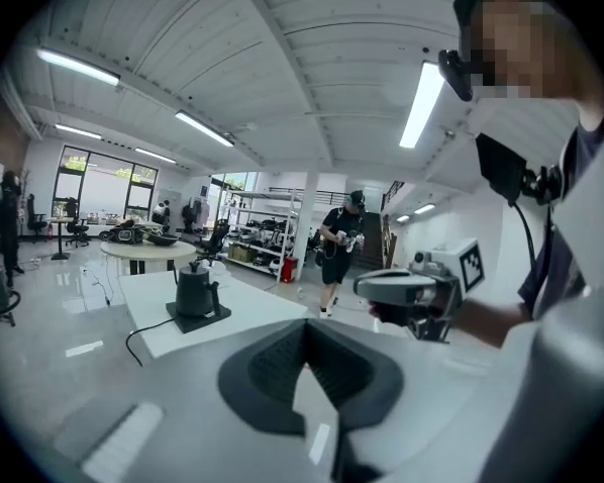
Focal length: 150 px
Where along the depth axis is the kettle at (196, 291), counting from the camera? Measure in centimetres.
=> 41.4 centimetres
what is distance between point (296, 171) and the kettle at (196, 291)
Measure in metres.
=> 3.754 metres
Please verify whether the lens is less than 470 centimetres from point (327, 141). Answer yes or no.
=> Yes
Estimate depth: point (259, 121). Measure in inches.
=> 82.2 inches
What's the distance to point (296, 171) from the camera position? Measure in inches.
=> 142.8 inches
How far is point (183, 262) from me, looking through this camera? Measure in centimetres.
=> 286.4 centimetres
